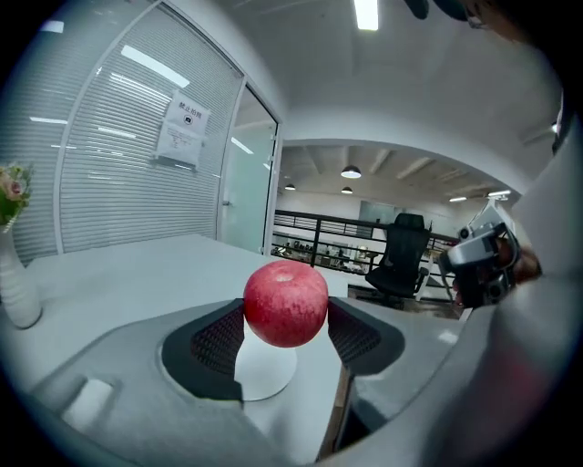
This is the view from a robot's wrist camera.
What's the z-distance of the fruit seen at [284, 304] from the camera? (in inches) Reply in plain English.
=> It's 3.1 inches away.
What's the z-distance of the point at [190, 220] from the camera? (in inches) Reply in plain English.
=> It's 34.8 inches away.
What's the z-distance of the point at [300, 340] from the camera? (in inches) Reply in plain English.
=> It's 3.1 inches away.
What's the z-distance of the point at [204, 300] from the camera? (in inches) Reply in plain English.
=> It's 10.9 inches away.
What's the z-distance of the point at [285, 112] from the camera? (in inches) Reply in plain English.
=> It's 70.7 inches away.
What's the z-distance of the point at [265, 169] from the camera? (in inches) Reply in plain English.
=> It's 71.7 inches away.
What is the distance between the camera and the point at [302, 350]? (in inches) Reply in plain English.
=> It's 7.6 inches away.
